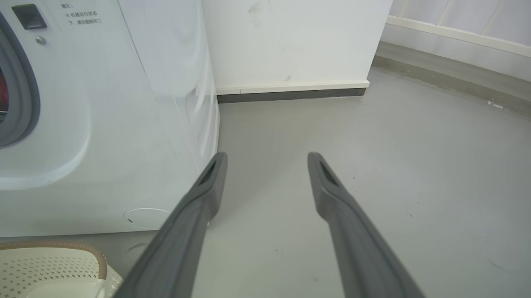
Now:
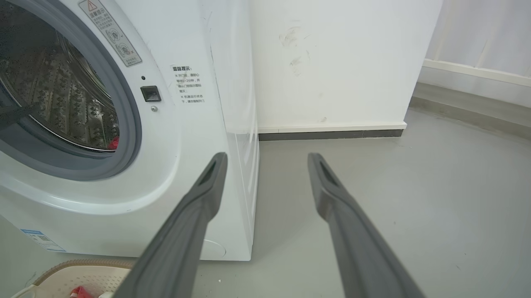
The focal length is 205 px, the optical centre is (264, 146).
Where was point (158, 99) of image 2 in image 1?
[42, 25]
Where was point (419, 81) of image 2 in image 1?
[382, 40]
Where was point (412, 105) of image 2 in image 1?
[375, 65]
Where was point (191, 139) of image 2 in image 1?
[98, 82]
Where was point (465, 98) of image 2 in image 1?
[425, 57]
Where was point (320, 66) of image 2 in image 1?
[282, 13]
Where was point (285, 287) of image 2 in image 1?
[246, 249]
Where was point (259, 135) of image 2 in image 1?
[218, 96]
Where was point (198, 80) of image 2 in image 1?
out of view
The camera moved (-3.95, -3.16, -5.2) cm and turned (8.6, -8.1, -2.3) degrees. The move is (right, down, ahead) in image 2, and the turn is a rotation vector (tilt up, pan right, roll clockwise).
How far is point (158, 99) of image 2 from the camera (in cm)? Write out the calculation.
Match in image 1: (42, 25)
Lens distortion: too large to triangulate
Depth ~ 28.9 cm
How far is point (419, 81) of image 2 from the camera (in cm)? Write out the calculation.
Match in image 1: (382, 40)
Lens distortion: small
With the camera's turn undone = (382, 40) rotated by (-8.6, 8.1, 2.3) degrees = (419, 74)
Disparity in y = 74 - 81 = -7 px, too small to triangulate
Depth ~ 135.2 cm
